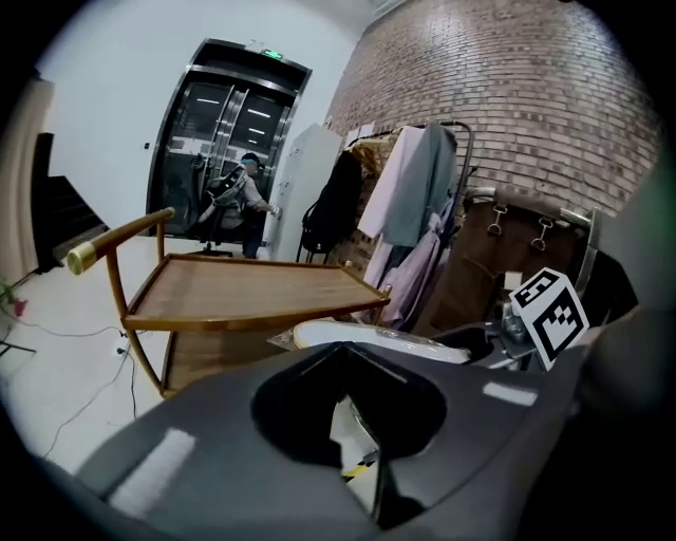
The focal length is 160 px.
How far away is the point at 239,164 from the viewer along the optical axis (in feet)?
4.305

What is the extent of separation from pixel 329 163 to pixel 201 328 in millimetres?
2004

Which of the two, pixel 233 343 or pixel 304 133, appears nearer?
pixel 233 343

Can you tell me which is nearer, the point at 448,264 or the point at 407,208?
the point at 448,264

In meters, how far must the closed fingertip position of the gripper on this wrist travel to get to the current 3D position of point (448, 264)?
0.397

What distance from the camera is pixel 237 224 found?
1.468 meters

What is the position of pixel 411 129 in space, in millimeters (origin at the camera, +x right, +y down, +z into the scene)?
(297, -575, 508)

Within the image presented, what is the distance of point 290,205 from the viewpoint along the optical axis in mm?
1715

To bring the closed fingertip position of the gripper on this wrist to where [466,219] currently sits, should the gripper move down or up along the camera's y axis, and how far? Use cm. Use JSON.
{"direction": "up", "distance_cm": 18.3}

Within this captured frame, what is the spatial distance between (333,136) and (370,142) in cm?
118.2

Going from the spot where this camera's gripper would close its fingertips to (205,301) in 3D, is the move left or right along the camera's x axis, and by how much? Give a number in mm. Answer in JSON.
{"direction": "left", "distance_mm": 272}

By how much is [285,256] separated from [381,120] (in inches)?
71.03

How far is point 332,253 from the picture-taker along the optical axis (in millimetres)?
1684

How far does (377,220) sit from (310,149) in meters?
1.582

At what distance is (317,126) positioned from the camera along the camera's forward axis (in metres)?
1.477

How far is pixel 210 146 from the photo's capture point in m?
1.640

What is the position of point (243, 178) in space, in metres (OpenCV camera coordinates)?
(-0.947, -0.878, 1.309)

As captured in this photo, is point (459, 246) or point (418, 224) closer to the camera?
point (459, 246)

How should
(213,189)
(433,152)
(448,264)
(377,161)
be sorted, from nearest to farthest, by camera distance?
1. (448,264)
2. (433,152)
3. (377,161)
4. (213,189)

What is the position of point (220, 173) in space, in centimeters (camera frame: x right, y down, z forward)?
(-184.1, -144.1, 190.7)

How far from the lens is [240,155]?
6.430 ft

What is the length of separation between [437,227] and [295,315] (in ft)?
1.947

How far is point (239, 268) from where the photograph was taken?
42.8cm

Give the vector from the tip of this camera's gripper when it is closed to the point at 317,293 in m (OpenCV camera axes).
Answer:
(-0.072, 0.020, 0.334)

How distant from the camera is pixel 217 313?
0.239 meters

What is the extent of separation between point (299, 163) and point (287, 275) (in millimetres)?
1687

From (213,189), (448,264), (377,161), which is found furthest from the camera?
(213,189)
